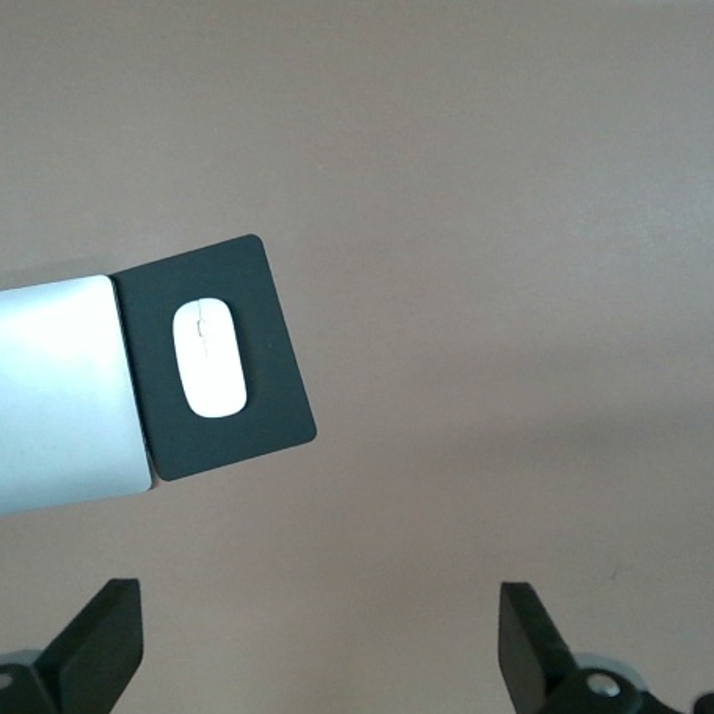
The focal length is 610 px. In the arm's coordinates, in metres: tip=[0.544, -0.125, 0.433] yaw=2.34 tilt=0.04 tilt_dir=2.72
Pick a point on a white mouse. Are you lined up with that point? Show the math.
White mouse: at (207, 357)
Going straight down, the gripper lands at: (332, 414)
Offset right in the image ~ -0.116 m
Offset up in the image ~ 0.059 m
Image right, in the arm's axes = (cos(yaw), sin(yaw)) = (cos(2.34), sin(2.34)) = (-0.696, 0.718)
Image up, in the arm's axes = (-sin(yaw), cos(yaw)) = (-0.718, -0.696)
Move = offset right * image right + offset up * image up = -0.116 * (-0.696, 0.718) + 0.059 * (-0.718, -0.696) = (0.038, -0.124) m
Target = tip + move = (0.544, -0.125) + (0.038, -0.124) = (0.582, -0.249) m
Distance to move = sqrt(0.038**2 + (-0.124)**2) = 0.130 m
Lined up (within 0.02 m)? 0.130 >= 0.02, so no
